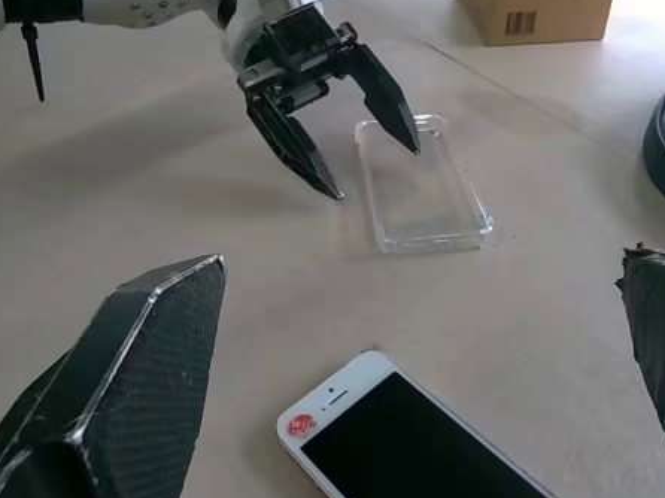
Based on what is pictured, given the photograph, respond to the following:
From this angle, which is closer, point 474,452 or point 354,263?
point 474,452

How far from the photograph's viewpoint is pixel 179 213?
13.70 inches

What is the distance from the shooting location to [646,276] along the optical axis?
9.1 cm

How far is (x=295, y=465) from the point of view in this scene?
0.756ft

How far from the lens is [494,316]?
10.84 inches

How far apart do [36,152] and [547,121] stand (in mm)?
346

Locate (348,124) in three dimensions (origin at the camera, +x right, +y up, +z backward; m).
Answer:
(0.011, 0.086, -0.405)

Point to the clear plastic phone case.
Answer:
[422, 190]

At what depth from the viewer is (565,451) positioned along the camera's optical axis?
224 millimetres

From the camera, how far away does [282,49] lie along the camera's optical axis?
313 millimetres

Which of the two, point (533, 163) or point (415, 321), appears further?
point (533, 163)

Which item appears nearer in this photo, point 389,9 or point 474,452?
point 474,452

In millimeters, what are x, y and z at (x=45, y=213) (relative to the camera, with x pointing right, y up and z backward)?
(-168, 21, -356)

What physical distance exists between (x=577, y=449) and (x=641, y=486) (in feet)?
0.081

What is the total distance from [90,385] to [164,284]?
0.066ft

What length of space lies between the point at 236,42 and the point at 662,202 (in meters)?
0.255

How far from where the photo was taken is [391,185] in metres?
0.354

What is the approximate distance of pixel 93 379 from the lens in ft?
0.213
